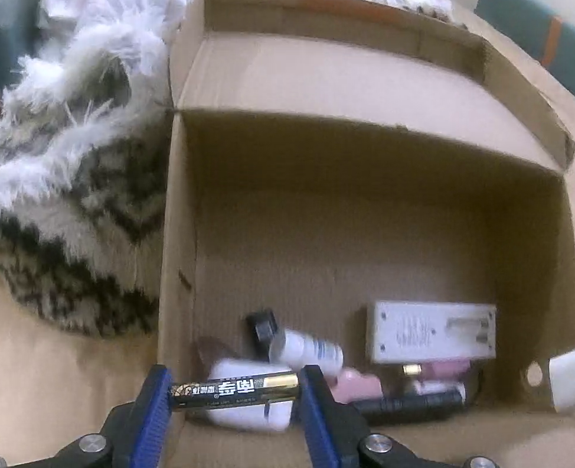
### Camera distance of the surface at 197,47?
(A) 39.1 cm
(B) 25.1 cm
(B)

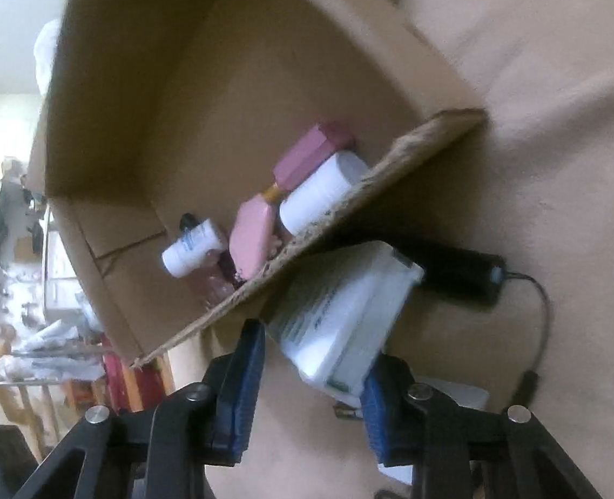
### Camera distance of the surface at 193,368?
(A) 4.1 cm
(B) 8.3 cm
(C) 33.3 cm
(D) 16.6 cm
(C)

